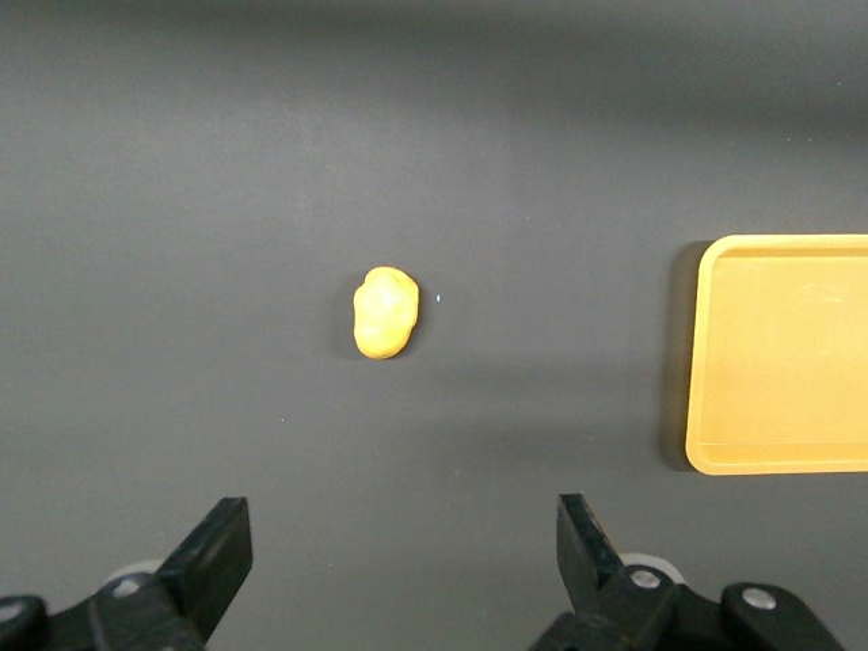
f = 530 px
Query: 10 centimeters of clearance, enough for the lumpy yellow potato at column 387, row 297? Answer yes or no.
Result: Yes
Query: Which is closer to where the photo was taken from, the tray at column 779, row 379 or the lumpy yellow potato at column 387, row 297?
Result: lumpy yellow potato
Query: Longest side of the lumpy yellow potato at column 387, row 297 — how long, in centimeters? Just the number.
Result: 9.1
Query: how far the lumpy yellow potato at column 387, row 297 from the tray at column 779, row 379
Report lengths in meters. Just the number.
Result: 0.453
